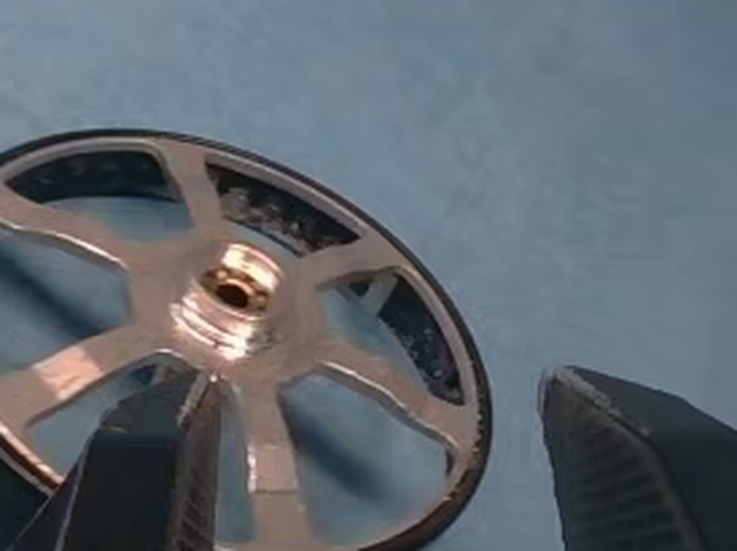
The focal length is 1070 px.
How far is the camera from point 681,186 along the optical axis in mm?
280

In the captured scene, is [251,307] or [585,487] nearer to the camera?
[585,487]

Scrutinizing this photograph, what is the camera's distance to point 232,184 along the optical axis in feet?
0.552

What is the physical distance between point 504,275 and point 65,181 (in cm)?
9.9

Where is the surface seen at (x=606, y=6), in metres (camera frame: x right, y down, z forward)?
(0.066, -0.076, 0.308)

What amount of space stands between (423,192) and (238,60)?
0.048m

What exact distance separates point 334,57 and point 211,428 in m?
0.155

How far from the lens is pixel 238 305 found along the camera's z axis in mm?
149

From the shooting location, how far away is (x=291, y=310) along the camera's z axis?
153mm

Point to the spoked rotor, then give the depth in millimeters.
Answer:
[197,348], 139 millimeters

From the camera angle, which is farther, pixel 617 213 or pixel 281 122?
pixel 617 213

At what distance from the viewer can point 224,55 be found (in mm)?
217

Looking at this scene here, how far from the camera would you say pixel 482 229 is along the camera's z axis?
0.764 ft

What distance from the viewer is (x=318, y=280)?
0.159m

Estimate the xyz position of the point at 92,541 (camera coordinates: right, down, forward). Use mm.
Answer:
(-19, 18, 70)

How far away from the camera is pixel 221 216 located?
0.162 metres

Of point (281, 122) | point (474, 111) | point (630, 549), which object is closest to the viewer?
point (630, 549)
